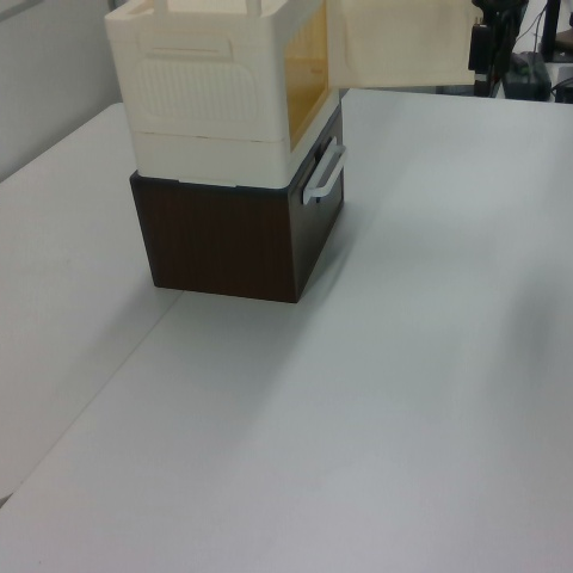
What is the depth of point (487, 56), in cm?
96.6
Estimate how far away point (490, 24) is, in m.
0.968
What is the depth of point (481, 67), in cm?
97.7
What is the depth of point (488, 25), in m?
0.962
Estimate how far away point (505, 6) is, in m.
0.956
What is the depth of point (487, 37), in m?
0.954
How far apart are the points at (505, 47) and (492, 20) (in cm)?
10.4
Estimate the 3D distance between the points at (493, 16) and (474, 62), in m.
0.063
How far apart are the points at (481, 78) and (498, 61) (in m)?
0.099
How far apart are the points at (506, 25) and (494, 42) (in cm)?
2.6
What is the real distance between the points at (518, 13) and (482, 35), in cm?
12.9
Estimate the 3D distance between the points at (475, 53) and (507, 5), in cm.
7.1
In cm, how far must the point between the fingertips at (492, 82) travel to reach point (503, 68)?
4.4
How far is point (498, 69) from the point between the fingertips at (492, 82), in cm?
4.4
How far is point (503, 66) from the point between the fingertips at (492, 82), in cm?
4.5
